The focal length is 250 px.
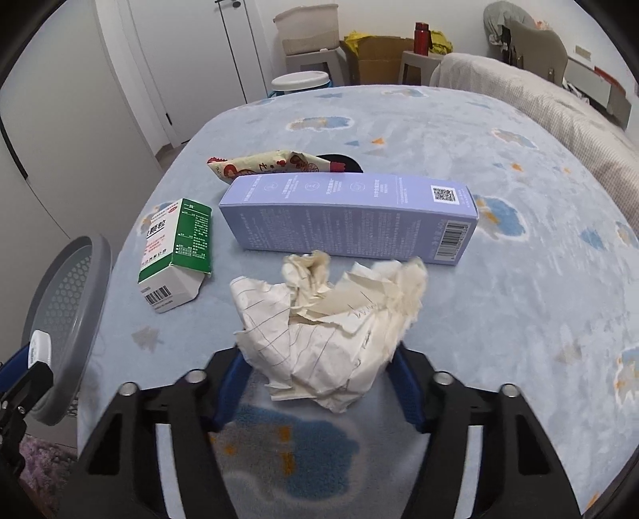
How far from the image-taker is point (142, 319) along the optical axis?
0.150 m

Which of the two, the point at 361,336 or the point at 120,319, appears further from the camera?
the point at 120,319

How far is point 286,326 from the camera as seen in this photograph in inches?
3.67

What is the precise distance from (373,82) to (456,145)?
1.252 meters

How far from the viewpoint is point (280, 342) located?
0.090 m

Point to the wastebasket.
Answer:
[68, 319]

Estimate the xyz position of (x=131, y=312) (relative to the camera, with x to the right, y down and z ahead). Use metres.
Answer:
(-0.155, 0.037, 0.155)

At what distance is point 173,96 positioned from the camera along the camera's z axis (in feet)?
4.004

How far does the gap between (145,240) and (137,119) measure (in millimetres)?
1772

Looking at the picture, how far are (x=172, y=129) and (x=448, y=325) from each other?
2121mm

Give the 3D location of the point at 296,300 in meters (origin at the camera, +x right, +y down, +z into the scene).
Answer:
(-0.010, 0.014, 0.103)

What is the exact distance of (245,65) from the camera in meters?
1.161

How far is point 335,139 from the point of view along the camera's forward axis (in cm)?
25.8

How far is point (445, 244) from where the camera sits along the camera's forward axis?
12.9cm

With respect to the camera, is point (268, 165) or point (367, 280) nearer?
point (367, 280)

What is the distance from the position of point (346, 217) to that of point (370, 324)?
0.061 meters

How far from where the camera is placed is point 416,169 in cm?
20.7

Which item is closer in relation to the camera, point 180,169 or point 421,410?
point 421,410
